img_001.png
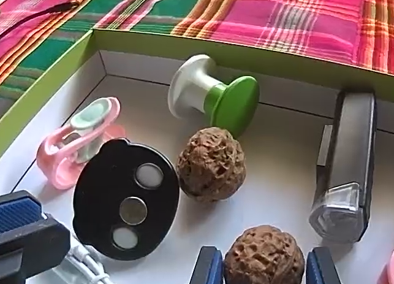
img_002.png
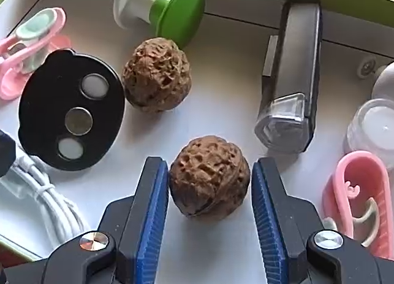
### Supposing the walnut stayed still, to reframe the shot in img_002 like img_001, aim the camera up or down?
Up.

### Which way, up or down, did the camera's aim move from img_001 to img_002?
Down.

